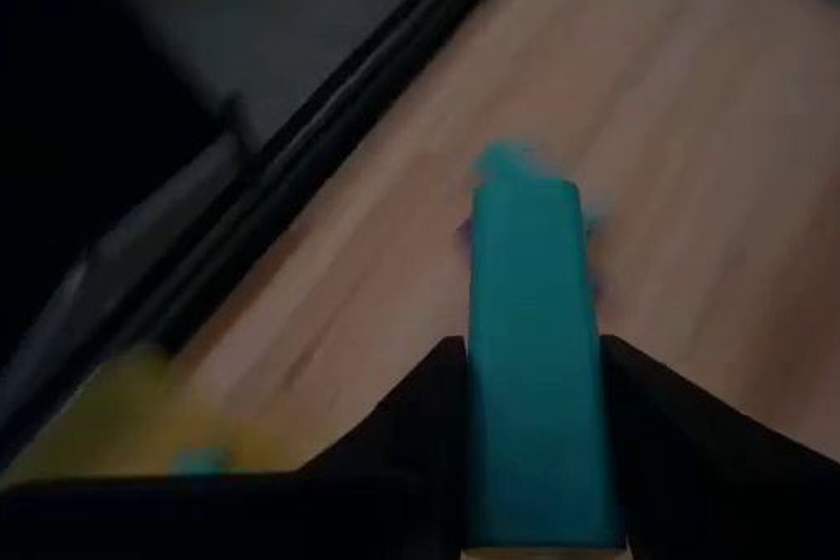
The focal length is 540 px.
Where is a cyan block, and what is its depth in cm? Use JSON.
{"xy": [529, 397], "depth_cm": 8.9}
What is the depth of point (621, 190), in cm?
27.9
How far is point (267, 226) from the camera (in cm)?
29.8
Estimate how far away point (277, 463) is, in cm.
23.9
